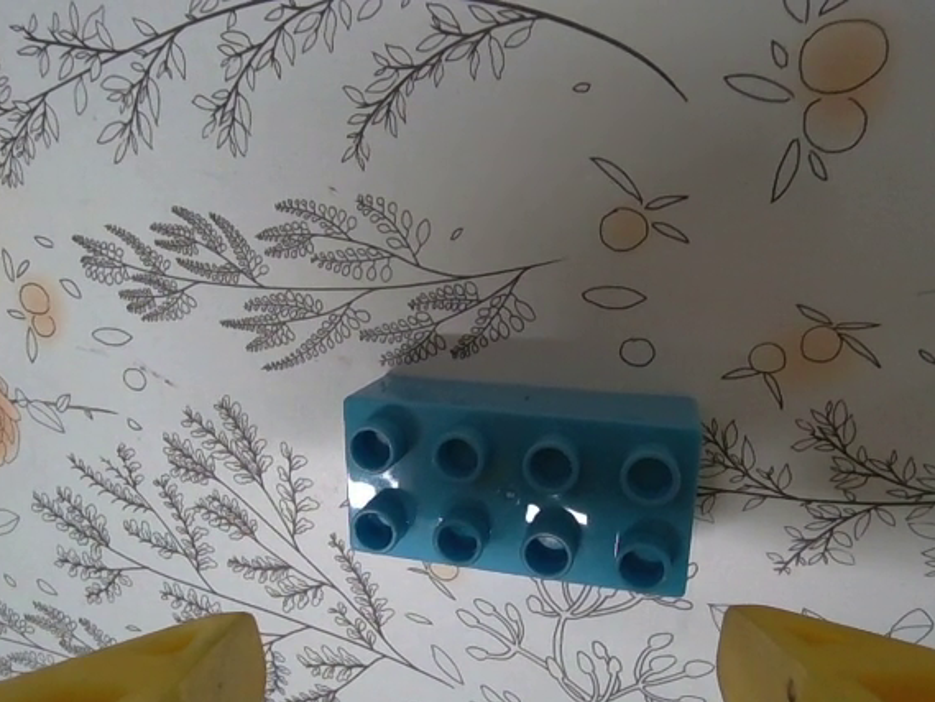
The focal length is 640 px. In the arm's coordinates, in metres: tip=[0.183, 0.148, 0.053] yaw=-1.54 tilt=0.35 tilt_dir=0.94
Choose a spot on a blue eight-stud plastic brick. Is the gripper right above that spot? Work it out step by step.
Blue eight-stud plastic brick: at (520, 484)
Going straight down, the gripper lands at: (523, 568)
Error right in the image ~ -0.001 m
Error up in the image ~ 0.015 m
Image right, in the arm's axes = (cos(yaw), sin(yaw)) = (cos(-1.54), sin(-1.54)) = (0.031, -1.000)
Image up, in the arm's axes = (-sin(yaw), cos(yaw)) = (1.000, 0.031)
Move = error right * image right + error up * image up = -0.001 * (0.031, -1.000) + 0.015 * (1.000, 0.031) = (0.015, 0.001) m
Goal = tip + move = (0.183, 0.148) + (0.015, 0.001) = (0.198, 0.149) m
Distance to move = sqrt(0.015**2 + 0.001**2) = 0.015 m
Lined up (within 0.02 m)? 0.015 < 0.02, so yes
